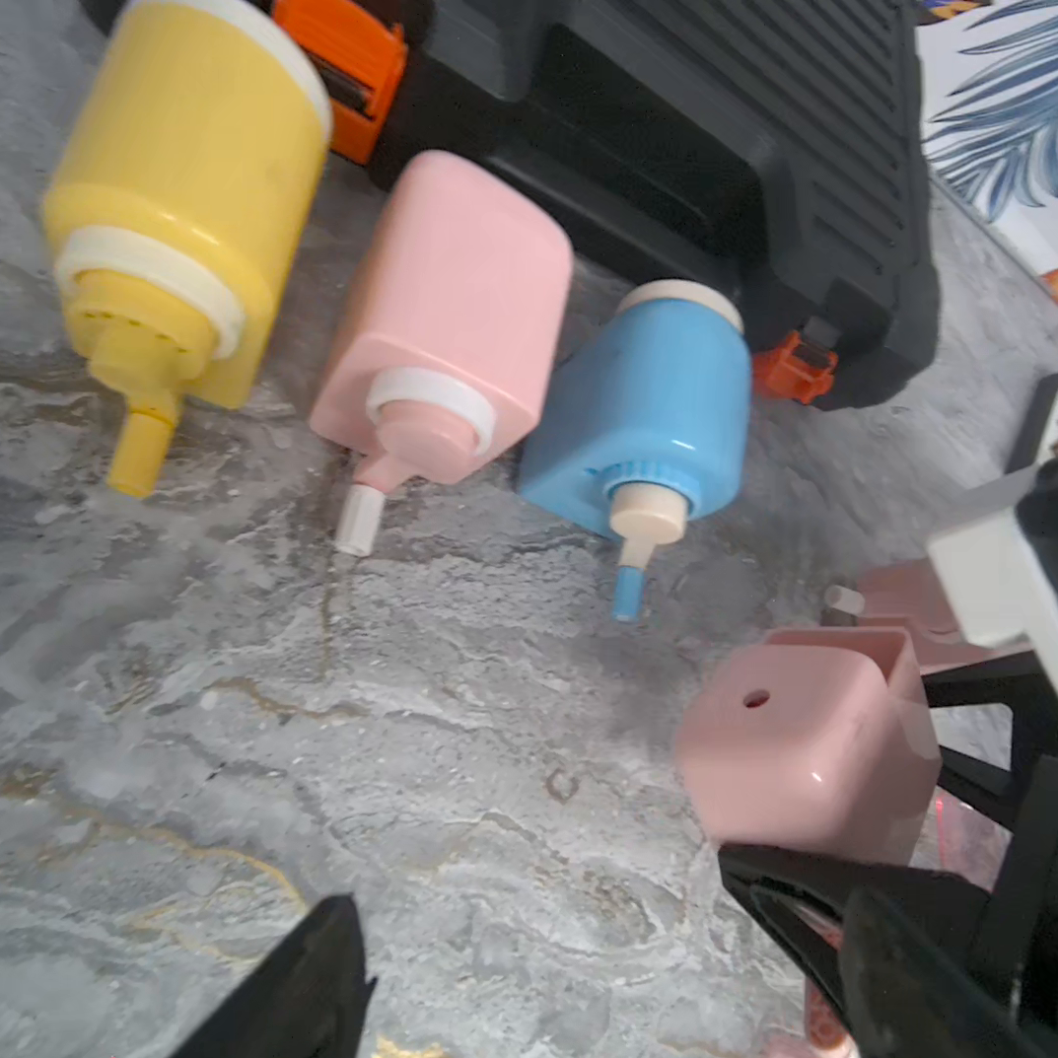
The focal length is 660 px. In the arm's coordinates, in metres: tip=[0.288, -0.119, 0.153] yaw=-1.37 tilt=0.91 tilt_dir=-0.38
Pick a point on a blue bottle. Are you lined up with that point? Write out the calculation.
Blue bottle: pixel (636, 446)
Going straight down, the gripper lands at: (344, 831)
Error right in the image ≈ 0.061 m
Error up in the image ≈ 0.111 m
Image right, in the arm's axes = (cos(yaw), sin(yaw)) = (cos(-1.37), sin(-1.37)) = (0.199, -0.980)
Image up, in the arm's axes = (-sin(yaw), cos(yaw)) = (0.980, 0.199)
Move = error right × image right + error up × image up = 0.061 × (0.199, -0.980) + 0.111 × (0.980, 0.199) = (0.121, -0.038) m
Goal = tip + move = (0.288, -0.119) + (0.121, -0.038) = (0.409, -0.157) m
Distance to move = √(0.121² + (-0.038)²) = 0.127 m
Lined up (within 0.02 m)? 0.127 ≥ 0.02, so no
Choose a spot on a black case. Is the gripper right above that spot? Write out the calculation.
Black case: pixel (709, 129)
Going straight down, the gripper lands at: (344, 831)
Error right in the image ≈ 0.097 m
Error up in the image ≈ 0.247 m
Image right, in the arm's axes = (cos(yaw), sin(yaw)) = (cos(-1.37), sin(-1.37)) = (0.199, -0.980)
Image up, in the arm's axes = (-sin(yaw), cos(yaw)) = (0.980, 0.199)
Move = error right × image right + error up × image up = 0.097 × (0.199, -0.980) + 0.247 × (0.980, 0.199) = (0.261, -0.046) m
Goal = tip + move = (0.288, -0.119) + (0.261, -0.046) = (0.549, -0.165) m
Distance to move = √(0.261² + (-0.046)²) = 0.265 m
Lined up (within 0.02 m)? 0.265 ≥ 0.02, so no
